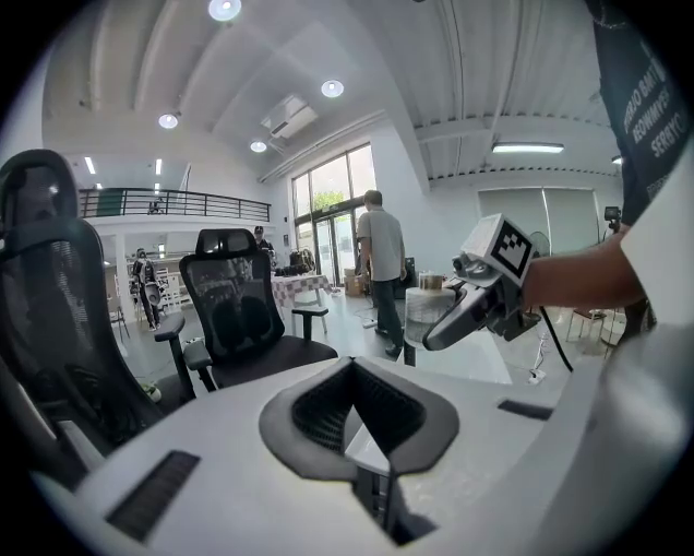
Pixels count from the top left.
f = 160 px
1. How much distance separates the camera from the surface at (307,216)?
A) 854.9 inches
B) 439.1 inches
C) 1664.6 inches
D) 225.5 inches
D
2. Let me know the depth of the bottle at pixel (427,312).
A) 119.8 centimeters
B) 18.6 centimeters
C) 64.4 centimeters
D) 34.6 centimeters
B
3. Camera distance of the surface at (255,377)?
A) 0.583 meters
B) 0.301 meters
A
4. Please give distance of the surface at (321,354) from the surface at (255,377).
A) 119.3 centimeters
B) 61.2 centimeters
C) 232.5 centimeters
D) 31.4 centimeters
D
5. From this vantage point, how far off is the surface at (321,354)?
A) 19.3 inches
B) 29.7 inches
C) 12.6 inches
B
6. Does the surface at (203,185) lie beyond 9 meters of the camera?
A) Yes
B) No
B
